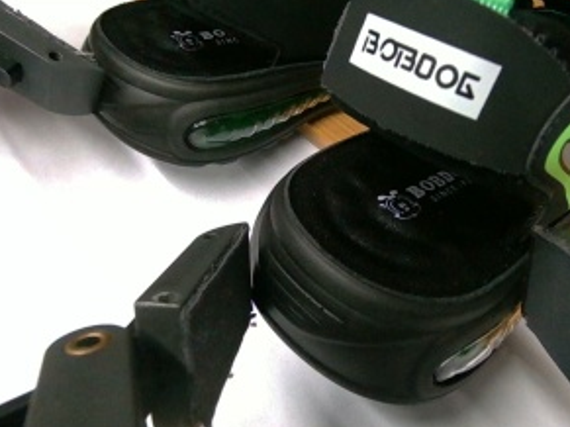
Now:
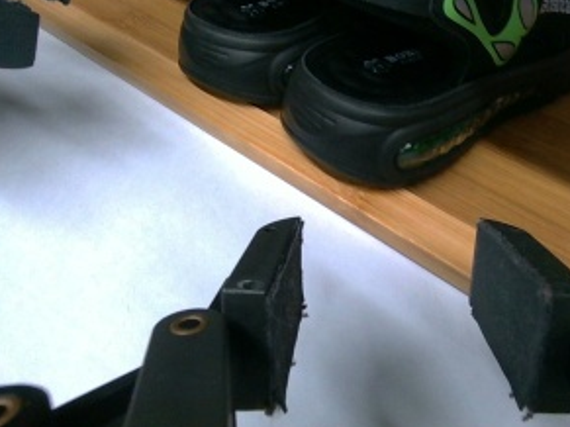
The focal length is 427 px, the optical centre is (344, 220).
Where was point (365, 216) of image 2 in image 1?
hidden
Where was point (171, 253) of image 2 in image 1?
hidden
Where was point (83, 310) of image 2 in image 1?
hidden
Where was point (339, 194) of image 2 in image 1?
hidden
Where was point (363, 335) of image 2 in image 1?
hidden
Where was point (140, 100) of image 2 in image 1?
hidden
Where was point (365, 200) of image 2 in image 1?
hidden
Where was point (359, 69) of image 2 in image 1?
moved
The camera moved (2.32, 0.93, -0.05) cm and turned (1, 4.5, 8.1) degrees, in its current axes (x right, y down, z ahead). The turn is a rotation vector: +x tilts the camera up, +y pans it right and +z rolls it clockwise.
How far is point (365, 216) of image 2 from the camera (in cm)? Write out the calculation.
Same point in image 1: hidden, so can't triangulate
Depth ≈ 15.4 cm
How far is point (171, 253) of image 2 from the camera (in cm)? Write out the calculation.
Same point in image 1: hidden, so can't triangulate
Depth ≈ 15.5 cm
